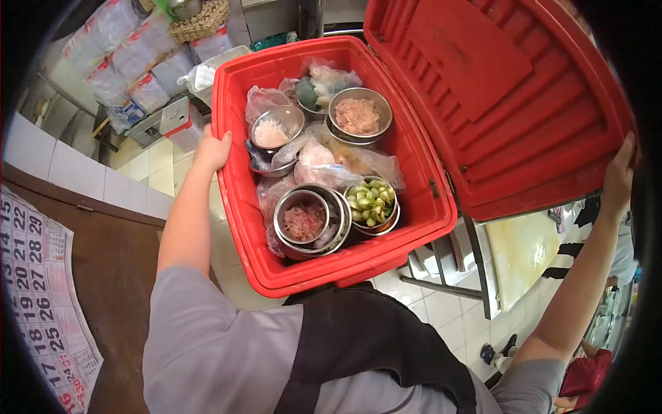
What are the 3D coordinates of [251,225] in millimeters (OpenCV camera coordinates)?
(-156, 30, 440)

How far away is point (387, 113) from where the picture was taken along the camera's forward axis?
531 mm

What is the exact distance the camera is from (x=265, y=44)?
1.01m

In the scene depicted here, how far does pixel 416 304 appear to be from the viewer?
1.27 meters

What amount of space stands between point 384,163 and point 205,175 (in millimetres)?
387

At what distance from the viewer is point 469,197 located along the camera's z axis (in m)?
0.41

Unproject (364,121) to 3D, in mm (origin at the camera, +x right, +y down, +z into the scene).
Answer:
(112, -249, 536)

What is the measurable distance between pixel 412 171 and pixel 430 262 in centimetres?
68.8

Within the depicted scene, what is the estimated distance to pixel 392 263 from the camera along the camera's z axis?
406 millimetres

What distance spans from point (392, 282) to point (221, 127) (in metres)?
1.26

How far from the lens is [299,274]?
0.39 metres

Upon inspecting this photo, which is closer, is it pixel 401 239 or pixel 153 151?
pixel 401 239

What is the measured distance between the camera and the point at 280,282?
0.39m

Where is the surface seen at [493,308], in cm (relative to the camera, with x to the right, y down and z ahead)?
(51.6, 29.5, 43.8)

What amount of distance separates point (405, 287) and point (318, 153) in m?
1.12

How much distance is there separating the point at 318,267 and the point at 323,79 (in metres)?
0.54

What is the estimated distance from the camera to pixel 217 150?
38.0 centimetres

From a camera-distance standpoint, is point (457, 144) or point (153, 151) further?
point (153, 151)

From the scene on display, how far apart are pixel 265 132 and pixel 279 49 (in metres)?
0.27

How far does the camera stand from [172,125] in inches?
39.70
